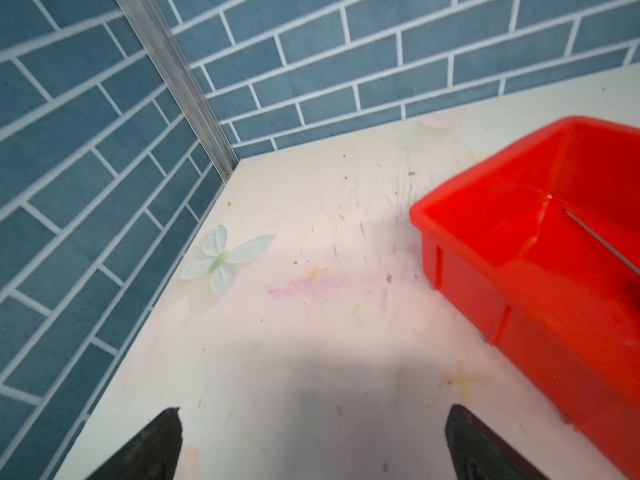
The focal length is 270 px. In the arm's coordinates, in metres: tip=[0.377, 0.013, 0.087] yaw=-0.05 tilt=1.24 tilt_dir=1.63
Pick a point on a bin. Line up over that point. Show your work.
Bin: pixel (478, 275)
Where the gripper would land: (352, 459)
Offset right in the picture ~ 0.081 m
Offset up in the picture ~ 0.057 m
Picture right, in the arm's axes = (cos(yaw), sin(yaw)) = (cos(-0.05), sin(-0.05)) = (0.999, -0.050)
Picture up, in the arm's axes = (-sin(yaw), cos(yaw)) = (0.050, 0.999)
Move = offset right * picture right + offset up * picture up = 0.081 * (0.999, -0.050) + 0.057 * (0.050, 0.999) = (0.084, 0.053) m
Goal = tip + move = (0.377, 0.013) + (0.084, 0.053) = (0.461, 0.066) m
Length of the move = sqrt(0.084**2 + 0.053**2) = 0.099 m
Lined up before the move (within 0.02 m)? 0.099 >= 0.02, so no
